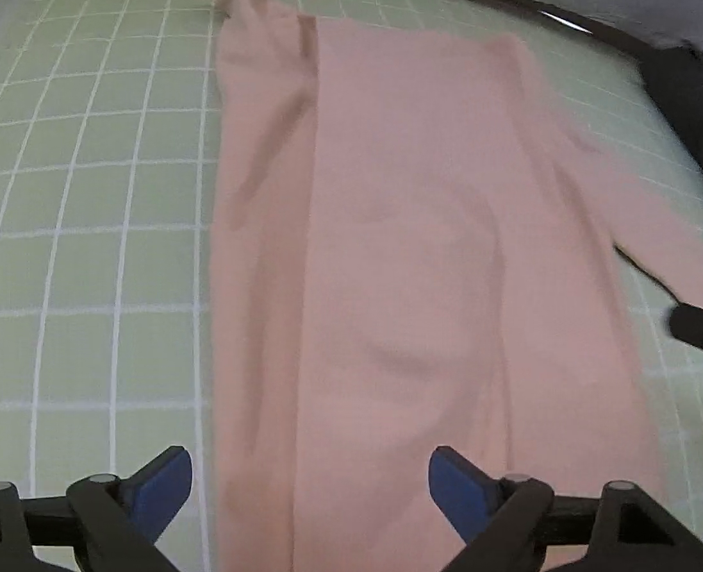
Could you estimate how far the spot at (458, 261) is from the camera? 24.9 cm or so.
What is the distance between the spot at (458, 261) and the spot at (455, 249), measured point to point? My estimate is 0.7 cm.
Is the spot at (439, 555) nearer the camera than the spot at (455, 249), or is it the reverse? The spot at (439, 555) is nearer the lens.
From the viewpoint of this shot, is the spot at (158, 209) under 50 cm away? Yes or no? Yes
